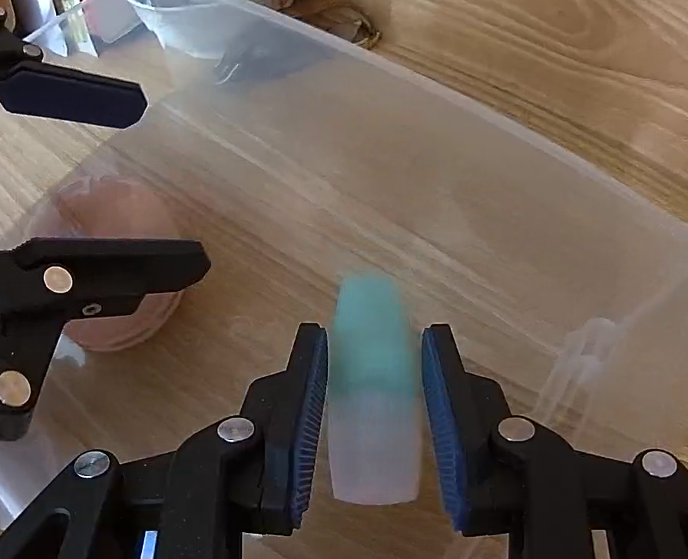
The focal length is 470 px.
- farthest of pixel 195,392 and the small teal-capped translucent bottle at 374,390: pixel 195,392
- distance camera to pixel 555,435 (meters): 0.07
- farthest of pixel 133,276 and pixel 128,60: pixel 128,60
- distance camera to pixel 575,176 (meters): 0.12
- pixel 193,200 camera distance (meters): 0.20
- depth to pixel 571,9 (meters): 0.19
